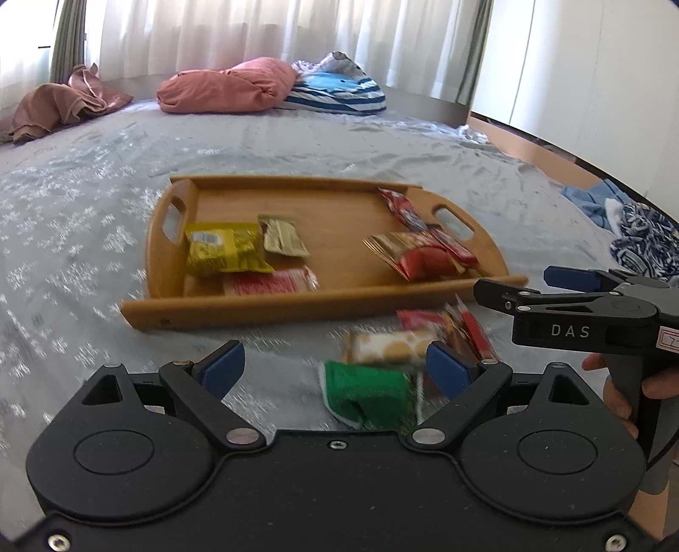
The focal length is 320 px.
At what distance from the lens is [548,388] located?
71 millimetres

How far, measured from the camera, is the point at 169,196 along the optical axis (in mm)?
288

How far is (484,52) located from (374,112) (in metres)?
0.827

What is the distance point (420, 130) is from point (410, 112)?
0.587m

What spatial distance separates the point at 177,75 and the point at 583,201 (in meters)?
1.472

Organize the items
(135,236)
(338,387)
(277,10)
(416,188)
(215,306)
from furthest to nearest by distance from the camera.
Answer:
(277,10), (416,188), (135,236), (215,306), (338,387)

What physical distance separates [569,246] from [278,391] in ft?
1.799

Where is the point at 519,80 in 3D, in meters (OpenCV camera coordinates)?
(0.838, -0.874, 1.102)

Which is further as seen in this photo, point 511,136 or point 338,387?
point 511,136

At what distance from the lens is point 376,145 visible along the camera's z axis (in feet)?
2.661

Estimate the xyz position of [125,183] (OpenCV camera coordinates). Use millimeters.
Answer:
(-298, -119, 360)

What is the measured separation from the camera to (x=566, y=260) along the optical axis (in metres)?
0.415

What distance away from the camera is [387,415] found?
0.517 feet

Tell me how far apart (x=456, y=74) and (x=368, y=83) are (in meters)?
0.735

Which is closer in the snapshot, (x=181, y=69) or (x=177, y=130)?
(x=177, y=130)

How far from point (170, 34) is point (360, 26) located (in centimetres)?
99.0

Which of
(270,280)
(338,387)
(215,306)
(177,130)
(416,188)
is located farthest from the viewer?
(177,130)

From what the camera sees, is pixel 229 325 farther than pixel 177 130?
No

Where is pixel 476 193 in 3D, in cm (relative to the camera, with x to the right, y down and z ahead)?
(27.9, -15.1, 58.6)

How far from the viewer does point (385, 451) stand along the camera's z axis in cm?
5.6

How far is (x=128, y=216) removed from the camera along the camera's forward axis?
0.298 m

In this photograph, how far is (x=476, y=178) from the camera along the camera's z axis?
70.5cm

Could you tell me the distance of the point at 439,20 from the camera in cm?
133.0
